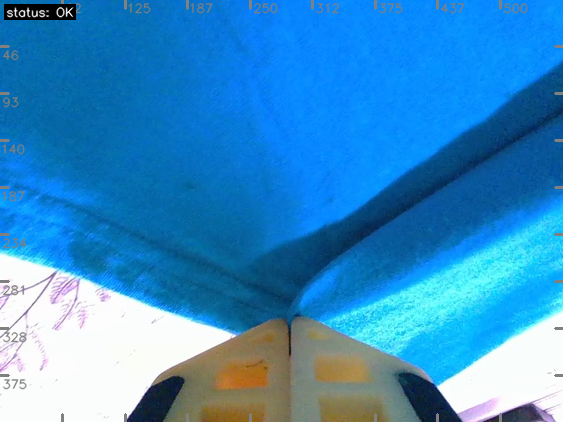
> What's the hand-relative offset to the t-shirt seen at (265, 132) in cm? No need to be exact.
1 left, 5 up, 0 forward
